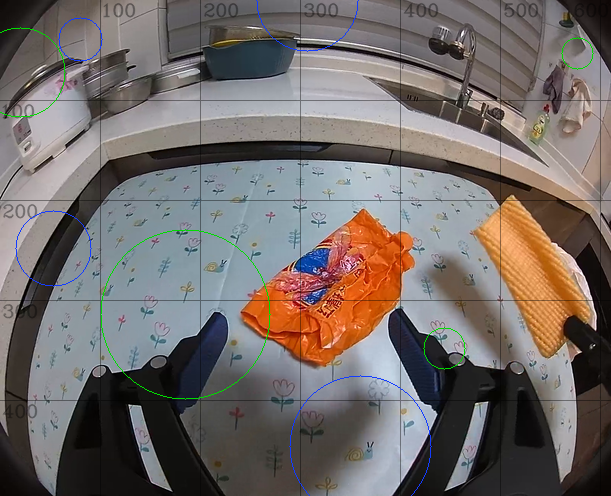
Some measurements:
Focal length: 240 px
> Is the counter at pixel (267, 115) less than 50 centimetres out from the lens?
yep
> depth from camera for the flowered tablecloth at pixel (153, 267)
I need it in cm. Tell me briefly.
The camera is 20.3 centimetres from the flowered tablecloth at pixel (153, 267).
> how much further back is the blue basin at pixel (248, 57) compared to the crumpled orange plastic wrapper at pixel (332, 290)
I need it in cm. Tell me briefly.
26.3 centimetres more distance.
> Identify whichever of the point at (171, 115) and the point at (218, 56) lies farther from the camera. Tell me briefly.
the point at (218, 56)
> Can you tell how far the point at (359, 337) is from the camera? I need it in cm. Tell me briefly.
That's 15.8 centimetres.
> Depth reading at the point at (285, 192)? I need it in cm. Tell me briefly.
I'd say 28.0 centimetres.
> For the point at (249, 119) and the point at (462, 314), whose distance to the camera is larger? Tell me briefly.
The point at (249, 119), by depth.
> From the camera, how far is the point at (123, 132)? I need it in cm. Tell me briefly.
Somewhere near 27.9 centimetres.
